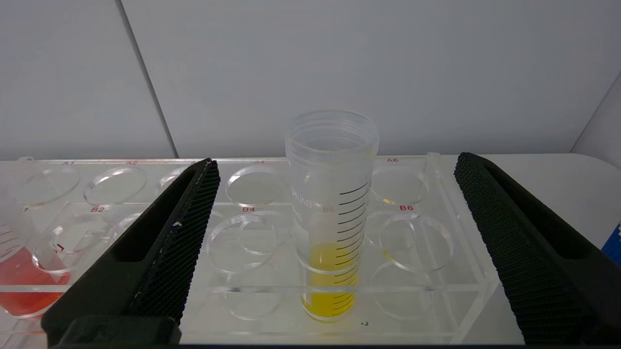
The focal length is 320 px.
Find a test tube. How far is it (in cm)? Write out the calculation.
Position in the image: (324, 245)
Opposite edges: (292, 198), (367, 198)
Apparent size = 367 - 292 = 75 px
True size: about 2.6 cm
Depth = focal length * true size / apparent size = 320 * 2.6 / 75 = 11.1 cm
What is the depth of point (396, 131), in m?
0.299
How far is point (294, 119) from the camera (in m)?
0.291
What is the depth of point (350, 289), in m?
0.121
